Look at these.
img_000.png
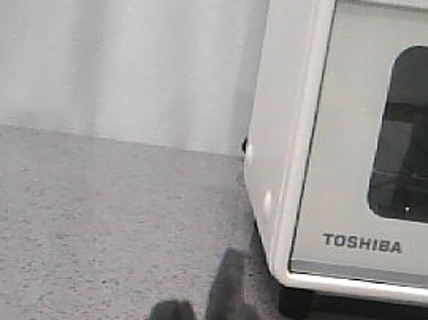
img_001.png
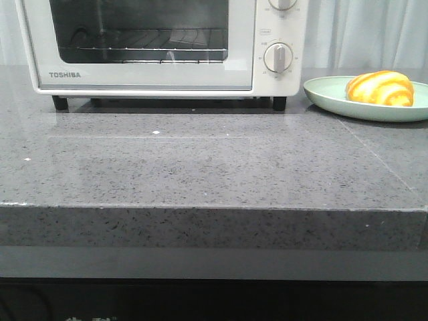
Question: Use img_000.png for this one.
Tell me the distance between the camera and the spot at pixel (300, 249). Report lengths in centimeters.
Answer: 39.6 centimetres.

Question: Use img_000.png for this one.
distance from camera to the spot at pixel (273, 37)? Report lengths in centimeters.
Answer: 49.6 centimetres.

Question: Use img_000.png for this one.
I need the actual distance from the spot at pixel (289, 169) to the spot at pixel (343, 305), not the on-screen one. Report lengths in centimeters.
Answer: 9.7 centimetres.

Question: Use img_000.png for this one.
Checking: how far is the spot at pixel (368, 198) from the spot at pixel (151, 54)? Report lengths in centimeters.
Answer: 41.1 centimetres.

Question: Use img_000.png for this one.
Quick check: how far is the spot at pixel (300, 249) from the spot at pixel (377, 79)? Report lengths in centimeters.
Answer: 9.3 centimetres.

